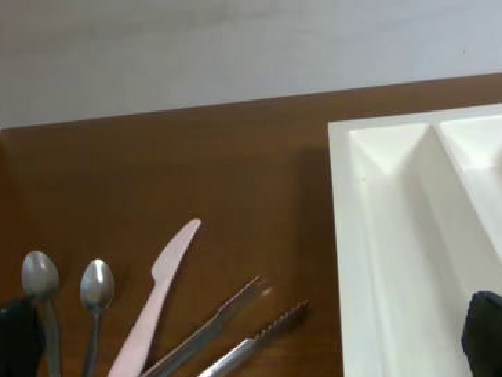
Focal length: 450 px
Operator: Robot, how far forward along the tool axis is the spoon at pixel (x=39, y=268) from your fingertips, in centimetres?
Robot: 21.6 cm.
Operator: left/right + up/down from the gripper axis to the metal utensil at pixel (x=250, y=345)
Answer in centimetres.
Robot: You'd move 0.4 cm left and 15.7 cm down.
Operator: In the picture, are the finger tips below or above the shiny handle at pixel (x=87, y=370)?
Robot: In the picture, the finger tips are above the shiny handle at pixel (x=87, y=370).
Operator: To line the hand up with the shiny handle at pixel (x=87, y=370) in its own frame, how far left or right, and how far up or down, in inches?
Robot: You'd move 4.4 in left and 7.1 in down.
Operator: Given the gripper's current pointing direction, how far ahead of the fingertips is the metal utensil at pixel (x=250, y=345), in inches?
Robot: About 5.2 in.
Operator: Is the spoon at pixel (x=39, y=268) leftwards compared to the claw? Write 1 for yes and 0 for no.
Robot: 1
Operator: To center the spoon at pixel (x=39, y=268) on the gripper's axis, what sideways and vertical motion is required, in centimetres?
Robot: The gripper should go 17.7 cm left and 16.7 cm down.
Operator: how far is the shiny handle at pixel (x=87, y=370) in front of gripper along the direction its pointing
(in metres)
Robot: 0.130 m more.
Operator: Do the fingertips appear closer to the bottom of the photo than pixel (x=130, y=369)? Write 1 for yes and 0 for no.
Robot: 0.
